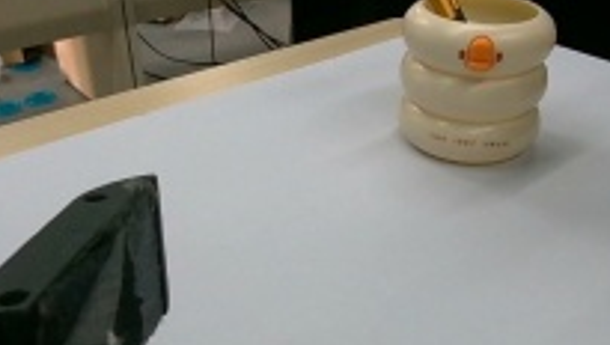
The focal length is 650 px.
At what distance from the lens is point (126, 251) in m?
0.084

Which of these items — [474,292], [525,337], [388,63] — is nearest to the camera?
[525,337]

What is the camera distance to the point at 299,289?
1.102 ft

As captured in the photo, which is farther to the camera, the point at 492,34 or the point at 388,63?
the point at 388,63

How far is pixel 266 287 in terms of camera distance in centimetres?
34.0

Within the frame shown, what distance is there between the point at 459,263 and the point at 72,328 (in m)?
0.302

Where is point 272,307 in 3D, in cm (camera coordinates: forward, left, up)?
(32.5, 1.6, -6.7)

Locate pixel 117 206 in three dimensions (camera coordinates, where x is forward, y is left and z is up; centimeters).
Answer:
(8.5, 2.4, -0.4)

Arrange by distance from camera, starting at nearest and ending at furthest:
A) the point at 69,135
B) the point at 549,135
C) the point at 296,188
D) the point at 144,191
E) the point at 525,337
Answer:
the point at 144,191 < the point at 525,337 < the point at 296,188 < the point at 549,135 < the point at 69,135

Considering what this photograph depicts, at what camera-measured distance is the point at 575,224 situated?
379 mm

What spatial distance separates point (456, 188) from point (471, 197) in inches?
0.53

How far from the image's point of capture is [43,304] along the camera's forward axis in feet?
0.219

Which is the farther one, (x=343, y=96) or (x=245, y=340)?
(x=343, y=96)

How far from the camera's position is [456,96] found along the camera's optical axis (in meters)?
0.410

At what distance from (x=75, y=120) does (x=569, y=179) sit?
1.288 ft

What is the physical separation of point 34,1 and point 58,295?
1553 mm

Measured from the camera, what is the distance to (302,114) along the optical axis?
518mm

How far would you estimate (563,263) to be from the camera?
0.349m

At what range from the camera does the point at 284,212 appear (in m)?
0.399

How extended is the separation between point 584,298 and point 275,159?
0.734 ft

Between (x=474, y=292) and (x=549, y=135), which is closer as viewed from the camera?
(x=474, y=292)

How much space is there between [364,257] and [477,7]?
0.717 feet

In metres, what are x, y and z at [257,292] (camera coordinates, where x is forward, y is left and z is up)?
(0.335, 0.024, -0.062)
